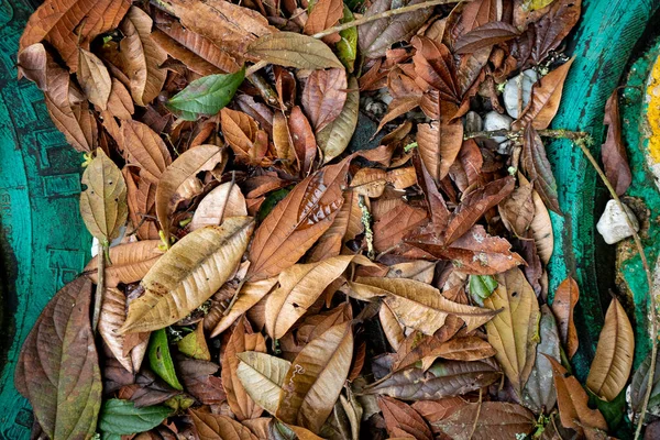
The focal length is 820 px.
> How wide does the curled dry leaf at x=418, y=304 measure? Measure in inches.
About 1.5 inches, judging by the image.
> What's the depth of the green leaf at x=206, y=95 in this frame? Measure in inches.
Looks like 28.2 inches.
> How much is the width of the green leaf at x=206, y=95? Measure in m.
0.033 metres or so.
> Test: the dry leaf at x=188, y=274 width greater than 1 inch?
Yes
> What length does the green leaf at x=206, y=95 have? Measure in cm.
I make the green leaf at x=206, y=95 about 7.0 centimetres.
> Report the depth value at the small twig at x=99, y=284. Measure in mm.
741 millimetres from the camera.
